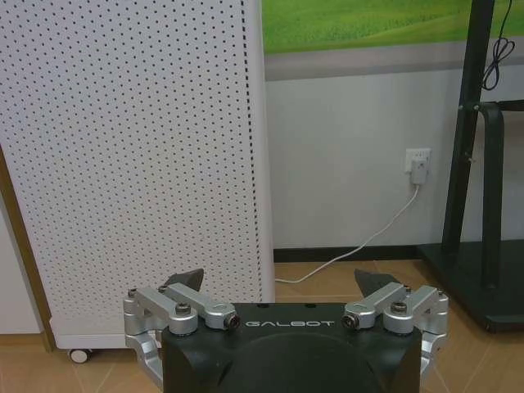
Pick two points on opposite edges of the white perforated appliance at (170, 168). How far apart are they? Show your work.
Real size ≈ 54.5 cm
Edges: (11, 176), (266, 164)
Size in the image = sqrt((266 - 11)^2 + (176 - 164)^2) = 255 px
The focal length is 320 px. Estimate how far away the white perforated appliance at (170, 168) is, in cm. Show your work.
Distance from the camera = focal length * real size / size in the image = 320 * 54.5 / 255 = 68.4 cm
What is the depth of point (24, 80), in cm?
62.1
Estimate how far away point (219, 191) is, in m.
0.671
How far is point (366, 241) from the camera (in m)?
1.248
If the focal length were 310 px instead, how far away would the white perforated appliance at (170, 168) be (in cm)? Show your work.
Distance from the camera = focal length * real size / size in the image = 310 * 54.5 / 255 = 66.3 cm
